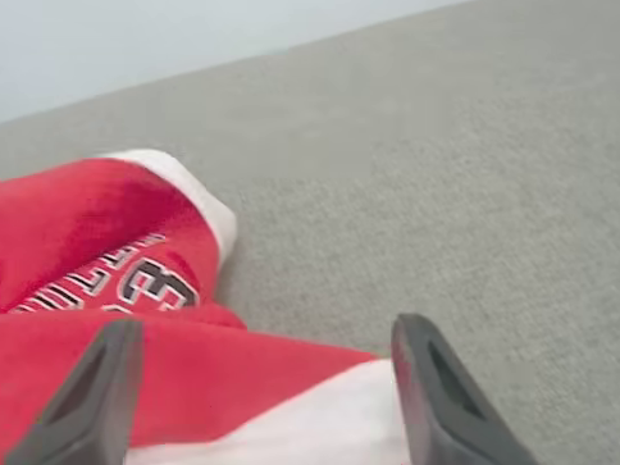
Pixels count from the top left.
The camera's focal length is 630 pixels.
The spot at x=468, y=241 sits 25.5 centimetres from the camera.
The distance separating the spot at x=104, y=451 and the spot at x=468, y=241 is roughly 19.4 centimetres.
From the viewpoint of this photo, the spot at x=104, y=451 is 8.6 centimetres away.
